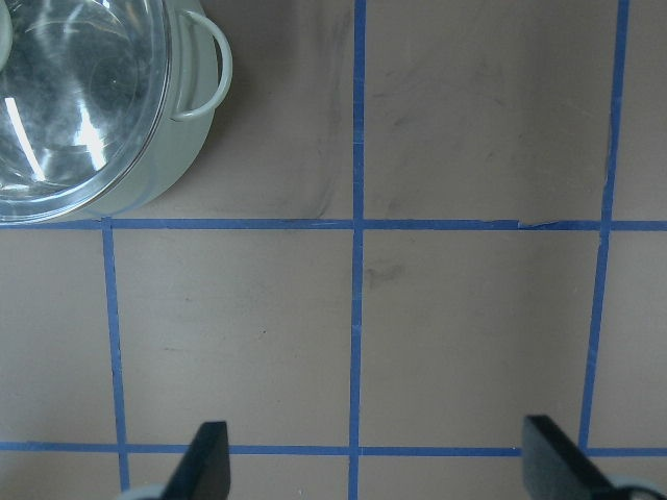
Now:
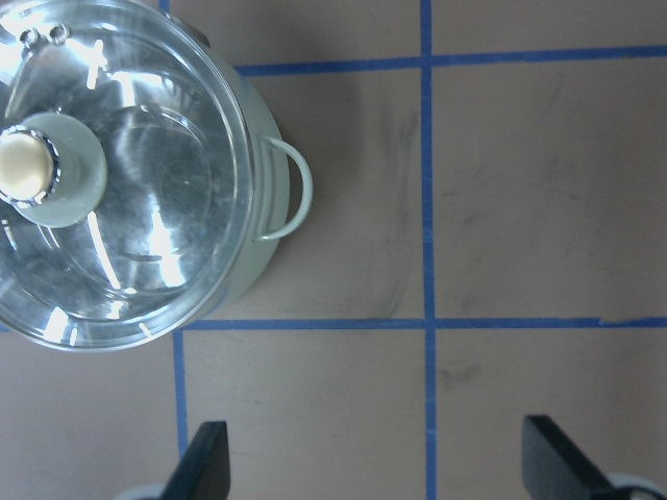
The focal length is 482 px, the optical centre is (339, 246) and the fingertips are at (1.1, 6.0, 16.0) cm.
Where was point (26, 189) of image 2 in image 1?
out of view
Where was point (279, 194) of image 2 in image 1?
[202, 76]
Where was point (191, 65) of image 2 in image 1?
out of view
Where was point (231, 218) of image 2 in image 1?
[150, 93]
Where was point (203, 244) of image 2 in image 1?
[128, 131]
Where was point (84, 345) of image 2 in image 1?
out of view
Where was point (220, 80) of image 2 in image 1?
out of view
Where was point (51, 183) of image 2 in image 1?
out of view
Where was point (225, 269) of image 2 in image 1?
[142, 144]
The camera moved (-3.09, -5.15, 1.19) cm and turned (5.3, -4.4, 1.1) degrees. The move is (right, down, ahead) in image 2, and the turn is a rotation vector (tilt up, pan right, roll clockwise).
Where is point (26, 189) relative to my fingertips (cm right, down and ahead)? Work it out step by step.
Same point in image 1: out of view, so can't triangulate
Depth ≈ 26.5 cm
Right of the camera = (x − centre x) × depth ÷ focal length = (26 − 339) × 26.5 ÷ 482 = -17.2 cm
Down from the camera = (y − centre y) × depth ÷ focal length = (189 − 246) × 26.5 ÷ 482 = -3.1 cm
Offset = (right, down, depth) − fingertips = (-17.2, -3.1, 26.5) − (1.1, 6.0, 16.0) = (-18.3, -9.1, 10.5) cm
Between the fingers? no
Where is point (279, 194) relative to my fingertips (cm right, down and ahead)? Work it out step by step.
Same point in image 1: (202, 76)
Lens distortion: small
With the camera's turn undone = (202, 76) rotated by (-5.3, 4.4, -1.1) degrees = (242, 129)
Shift in y = 129 − 194 = -65 px
Pixels from centre = 129 − 246 = -117 px
Depth = (focal length × move down − pixels from centre × move ahead) ÷ shift = (482 × (-5.15) − (-117) × 1.19) ÷ (-65) = (-2482.3 − (-139.23)) ÷ (-65) = -2343.07 ÷ (-65) = 36.0 cm
Right of the camera = (x − centre x) × depth ÷ focal length = (279 − 339) × 36.0 ÷ 482 = -4.5 cm
Down from the camera = (y − centre y) × depth ÷ focal length = (194 − 246) × 36.0 ÷ 482 = -3.9 cm
Offset = (right, down, depth) − fingertips = (-4.5, -3.9, 36.0) − (1.1, 6.0, 16.0) = (-5.6, -9.9, 20.0) cm
Between the fingers? no
